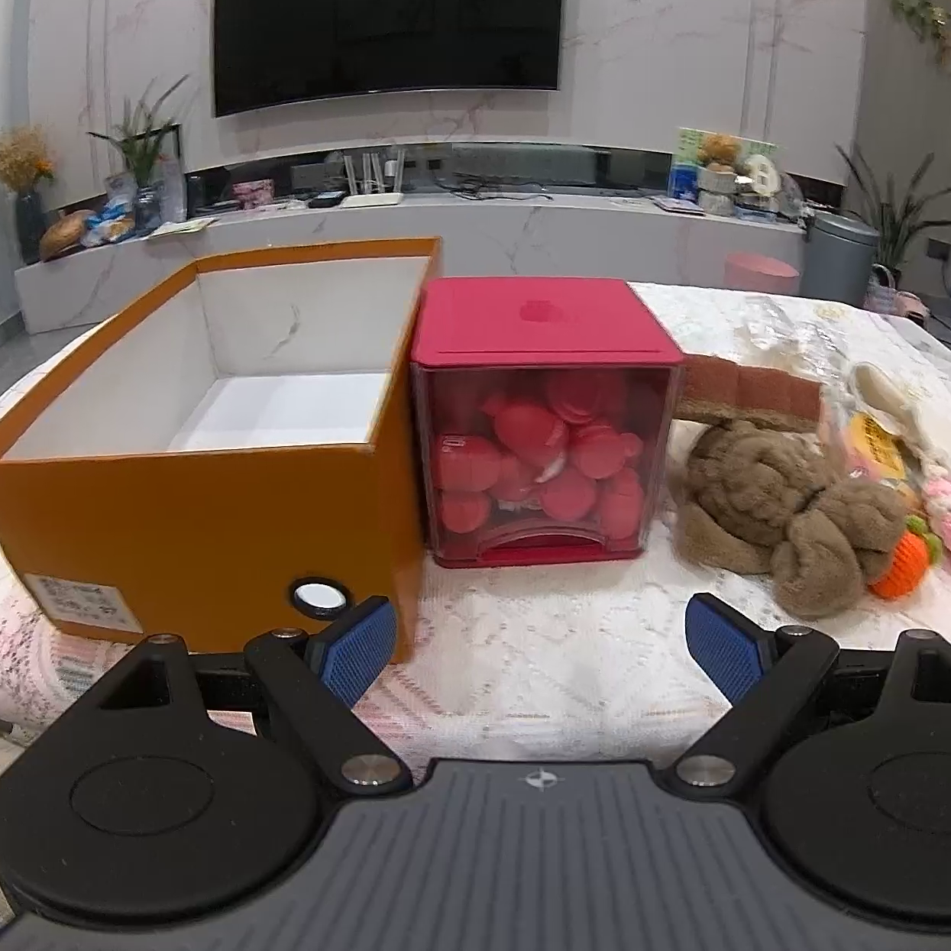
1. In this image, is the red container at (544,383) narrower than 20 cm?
yes
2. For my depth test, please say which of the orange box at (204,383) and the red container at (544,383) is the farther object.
the orange box
